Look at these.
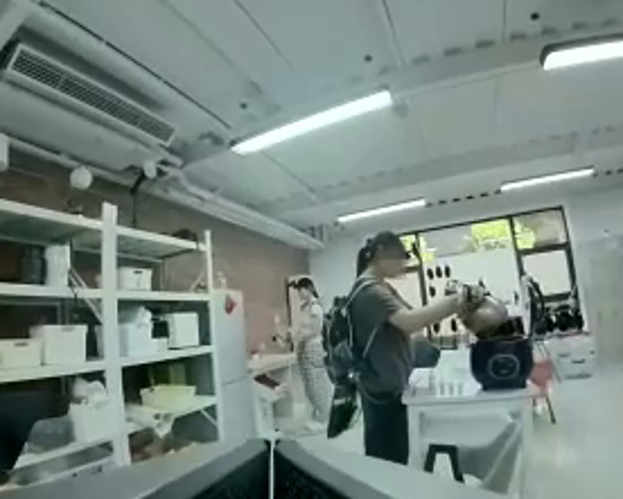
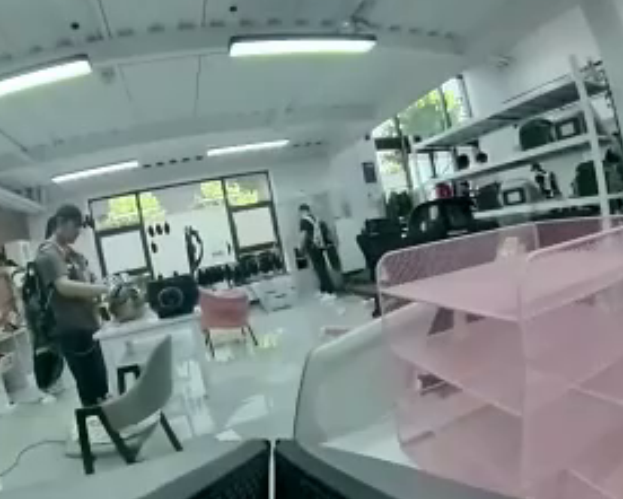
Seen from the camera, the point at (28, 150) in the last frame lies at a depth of 340 cm.
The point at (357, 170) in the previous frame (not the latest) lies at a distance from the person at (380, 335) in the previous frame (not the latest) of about 297 cm.
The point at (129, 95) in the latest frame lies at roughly 310 cm from the camera.
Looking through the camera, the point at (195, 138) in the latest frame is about 425 cm away.
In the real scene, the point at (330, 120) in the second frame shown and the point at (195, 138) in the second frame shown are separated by 184 cm, point to point.
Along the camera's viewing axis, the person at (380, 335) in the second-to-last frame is 148 cm out.
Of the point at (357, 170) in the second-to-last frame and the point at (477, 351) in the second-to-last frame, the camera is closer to the point at (477, 351) in the second-to-last frame.
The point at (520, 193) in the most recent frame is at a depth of 276 cm.
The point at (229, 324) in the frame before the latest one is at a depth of 290 cm.
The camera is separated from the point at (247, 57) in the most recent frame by 301 cm.
